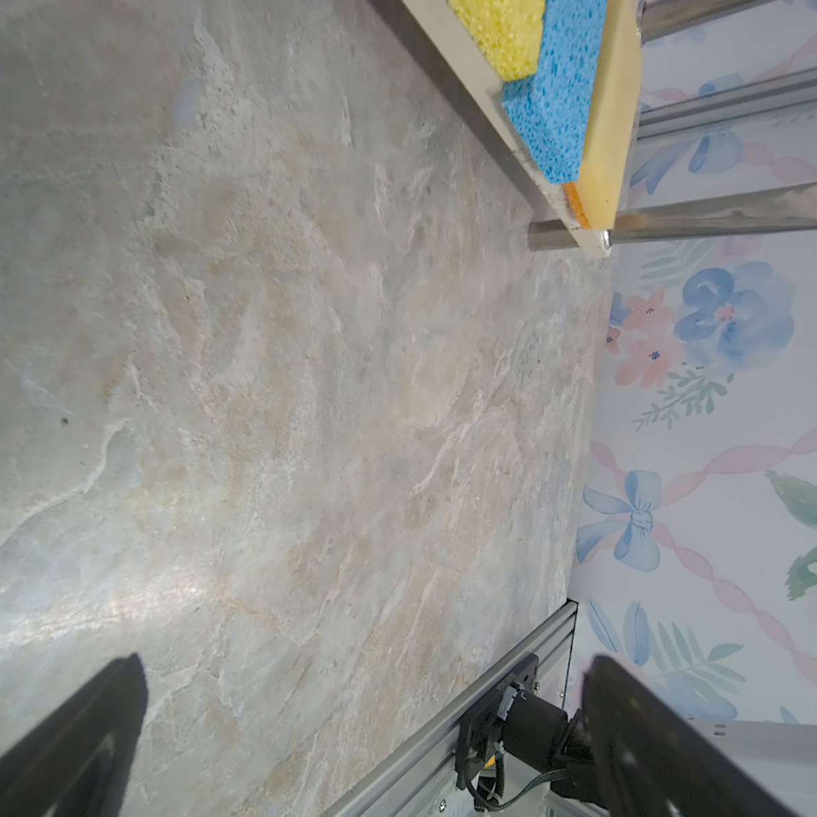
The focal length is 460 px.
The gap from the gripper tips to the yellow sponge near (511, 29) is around 23.1 cm.
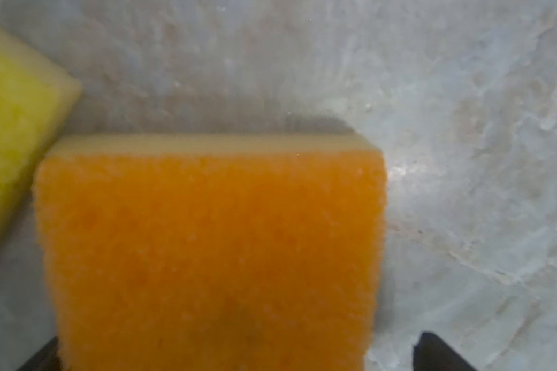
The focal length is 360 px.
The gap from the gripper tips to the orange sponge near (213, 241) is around 4.1 cm.
